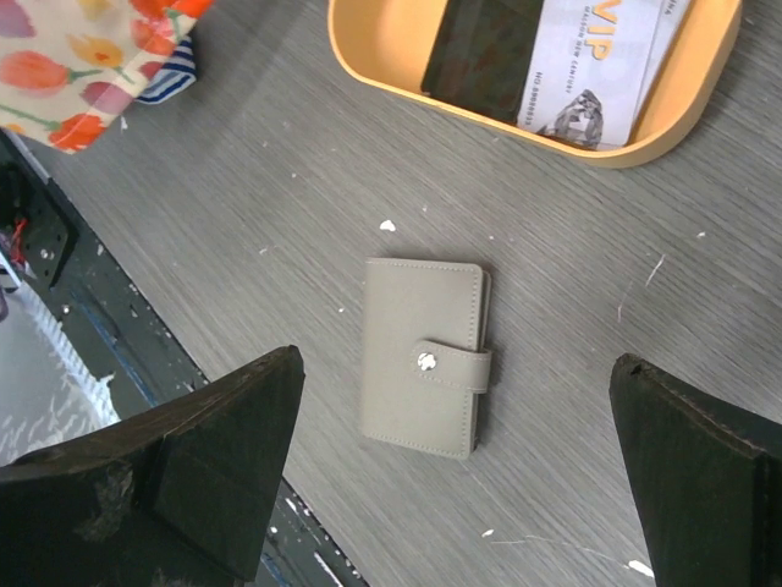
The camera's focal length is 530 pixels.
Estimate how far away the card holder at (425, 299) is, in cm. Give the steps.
Physical size ≈ 10.3 cm
Edges: (423, 450), (429, 262)
Size in the image = √((429 - 423)² + (450 - 262)²) = 188 px
Depth = focal length · physical size / size in the image = 530 · 10.3 / 188 = 29.0 cm
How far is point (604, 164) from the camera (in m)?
0.232
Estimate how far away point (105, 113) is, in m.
0.303
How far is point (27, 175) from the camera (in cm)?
49.3
